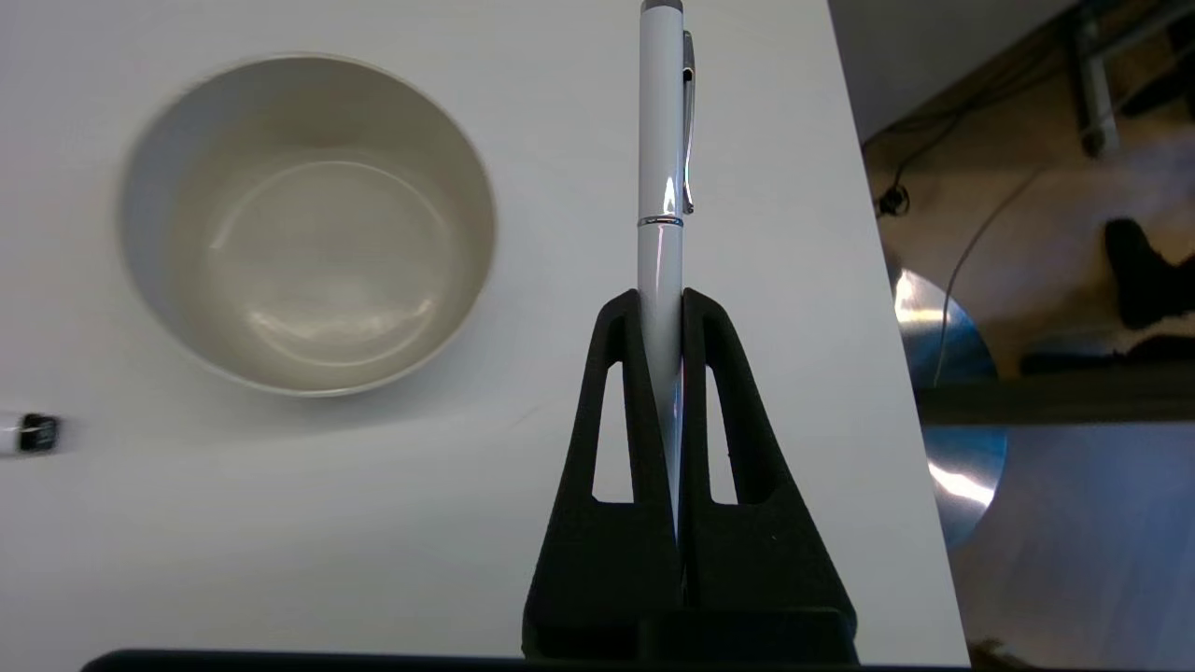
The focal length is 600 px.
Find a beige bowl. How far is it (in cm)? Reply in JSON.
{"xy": [309, 225], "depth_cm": 23.9}
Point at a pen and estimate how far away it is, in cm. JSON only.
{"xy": [661, 141], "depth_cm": 13.1}
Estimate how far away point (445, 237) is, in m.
0.254
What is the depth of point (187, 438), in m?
0.216
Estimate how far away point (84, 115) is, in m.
0.228
